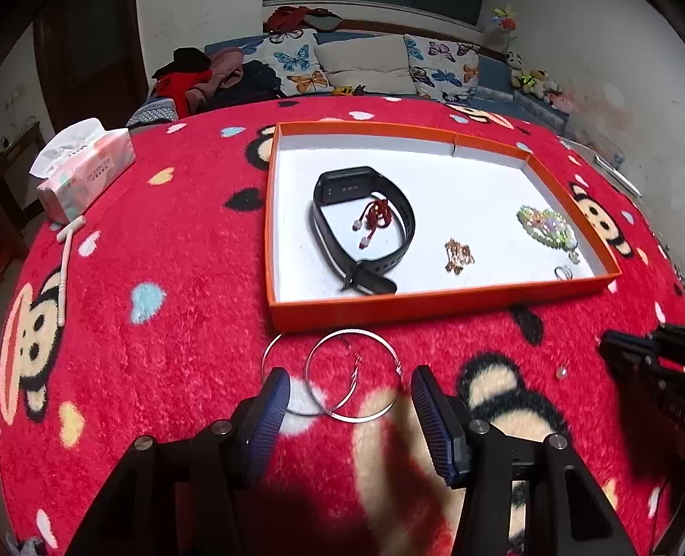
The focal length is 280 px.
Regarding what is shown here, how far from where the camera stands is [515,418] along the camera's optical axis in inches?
4.77

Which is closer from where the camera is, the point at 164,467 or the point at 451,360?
the point at 164,467

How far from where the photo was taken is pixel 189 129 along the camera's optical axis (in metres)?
0.31

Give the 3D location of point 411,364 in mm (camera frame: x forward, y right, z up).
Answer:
(140, 36, -45)

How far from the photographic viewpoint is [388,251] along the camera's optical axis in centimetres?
18.3

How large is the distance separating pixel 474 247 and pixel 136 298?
0.805ft

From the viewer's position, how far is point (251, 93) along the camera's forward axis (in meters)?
1.04

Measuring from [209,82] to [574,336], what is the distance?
1.51 m

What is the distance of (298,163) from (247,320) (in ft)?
0.50

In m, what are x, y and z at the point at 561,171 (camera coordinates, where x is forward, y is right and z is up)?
(0.317, 0.336, 0.175)

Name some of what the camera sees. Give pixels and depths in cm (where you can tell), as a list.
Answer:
- orange tray (440, 298): 13.5 cm
- black smart band (364, 228)
- tissue pack (86, 165)
- white stick (65, 264)
- ring (563, 273)

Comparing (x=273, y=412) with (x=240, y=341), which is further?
(x=240, y=341)

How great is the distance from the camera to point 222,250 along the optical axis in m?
0.18

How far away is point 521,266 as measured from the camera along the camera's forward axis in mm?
189

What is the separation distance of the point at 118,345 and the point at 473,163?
36.4cm

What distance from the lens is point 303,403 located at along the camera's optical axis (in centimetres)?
12.5

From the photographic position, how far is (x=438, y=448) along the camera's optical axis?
7.4 centimetres

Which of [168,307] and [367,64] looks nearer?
[168,307]
